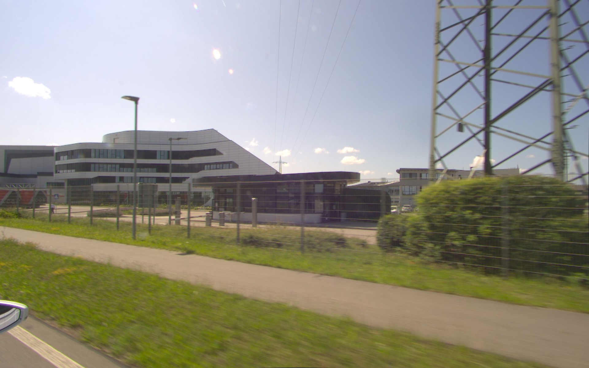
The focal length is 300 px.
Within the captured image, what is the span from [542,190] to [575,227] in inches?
38.9

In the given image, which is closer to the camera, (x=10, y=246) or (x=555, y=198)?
(x=555, y=198)

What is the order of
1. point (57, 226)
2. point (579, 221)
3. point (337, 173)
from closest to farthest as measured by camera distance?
point (579, 221)
point (57, 226)
point (337, 173)

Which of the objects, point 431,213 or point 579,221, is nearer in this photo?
point 579,221

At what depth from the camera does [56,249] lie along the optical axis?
8.72m

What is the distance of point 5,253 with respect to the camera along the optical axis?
7404 millimetres

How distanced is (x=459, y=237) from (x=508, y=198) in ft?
4.55

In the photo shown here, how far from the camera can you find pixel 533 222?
20.6 feet

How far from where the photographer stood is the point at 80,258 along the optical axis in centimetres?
676

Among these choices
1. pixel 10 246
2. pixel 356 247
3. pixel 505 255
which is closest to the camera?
pixel 505 255

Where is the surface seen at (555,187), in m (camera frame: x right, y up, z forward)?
(5.43, 0.03, 6.28)

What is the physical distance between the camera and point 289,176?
29273 mm

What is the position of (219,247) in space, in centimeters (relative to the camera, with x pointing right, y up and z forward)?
(-234, -172, 931)

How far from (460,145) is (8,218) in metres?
23.0

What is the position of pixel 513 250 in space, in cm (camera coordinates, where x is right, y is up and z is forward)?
(477, -128, 657)

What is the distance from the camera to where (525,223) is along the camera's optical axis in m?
6.42

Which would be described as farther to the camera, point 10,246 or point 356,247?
point 356,247

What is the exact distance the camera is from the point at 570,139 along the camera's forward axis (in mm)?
7891

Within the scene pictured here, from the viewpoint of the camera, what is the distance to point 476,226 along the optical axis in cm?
706

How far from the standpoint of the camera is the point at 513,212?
6.71 metres

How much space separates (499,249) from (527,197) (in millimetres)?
1261

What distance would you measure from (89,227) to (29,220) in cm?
666

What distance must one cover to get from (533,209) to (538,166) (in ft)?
7.95
